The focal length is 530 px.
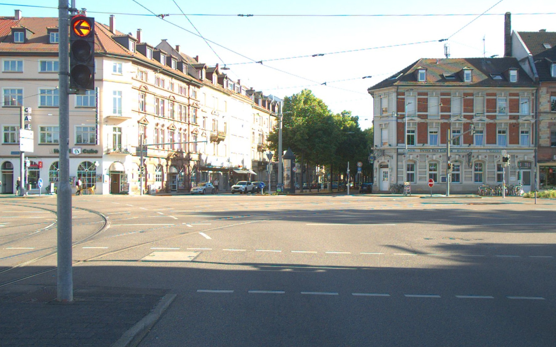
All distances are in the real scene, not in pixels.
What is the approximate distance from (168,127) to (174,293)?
62.6 meters

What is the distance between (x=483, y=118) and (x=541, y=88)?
731 centimetres

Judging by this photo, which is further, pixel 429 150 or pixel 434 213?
pixel 429 150

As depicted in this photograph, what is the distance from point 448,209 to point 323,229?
10881 mm

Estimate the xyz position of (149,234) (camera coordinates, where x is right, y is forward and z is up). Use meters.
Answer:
(-3.17, 13.18, -1.43)

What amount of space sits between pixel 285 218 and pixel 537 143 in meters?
48.5

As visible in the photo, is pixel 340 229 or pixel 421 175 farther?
pixel 421 175

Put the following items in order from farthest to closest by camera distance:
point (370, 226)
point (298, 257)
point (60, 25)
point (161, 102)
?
point (161, 102)
point (370, 226)
point (298, 257)
point (60, 25)

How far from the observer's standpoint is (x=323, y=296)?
6791 mm

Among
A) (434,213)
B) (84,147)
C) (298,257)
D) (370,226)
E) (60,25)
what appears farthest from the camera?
(84,147)

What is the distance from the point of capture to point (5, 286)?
701 centimetres

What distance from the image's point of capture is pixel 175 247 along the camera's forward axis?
10.8m

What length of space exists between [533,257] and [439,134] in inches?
1943

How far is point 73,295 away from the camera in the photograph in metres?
6.16

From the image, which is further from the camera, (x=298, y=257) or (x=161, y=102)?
(x=161, y=102)

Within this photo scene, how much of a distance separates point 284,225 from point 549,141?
5116 cm

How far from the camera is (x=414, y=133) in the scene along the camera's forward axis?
5786cm

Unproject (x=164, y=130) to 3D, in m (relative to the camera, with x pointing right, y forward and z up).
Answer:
(-14.22, 67.13, 5.11)

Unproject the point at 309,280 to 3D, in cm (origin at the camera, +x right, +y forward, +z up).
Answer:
(46, 782, -150)

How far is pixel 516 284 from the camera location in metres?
7.80

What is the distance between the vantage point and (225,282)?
25.0 feet

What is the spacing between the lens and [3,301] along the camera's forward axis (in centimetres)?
619

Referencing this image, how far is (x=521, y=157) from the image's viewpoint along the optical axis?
190 feet
